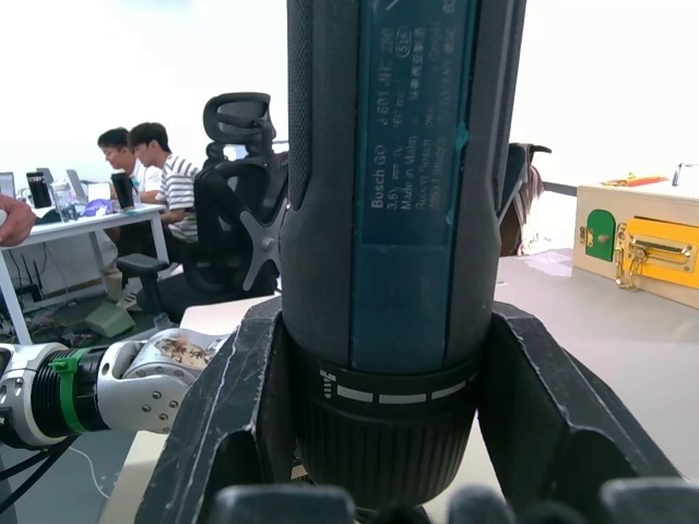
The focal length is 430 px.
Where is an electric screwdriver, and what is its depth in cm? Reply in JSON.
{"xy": [401, 84], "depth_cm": 5.8}
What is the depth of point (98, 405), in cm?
28.1
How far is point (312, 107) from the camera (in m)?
0.061
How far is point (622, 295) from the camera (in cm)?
57.2
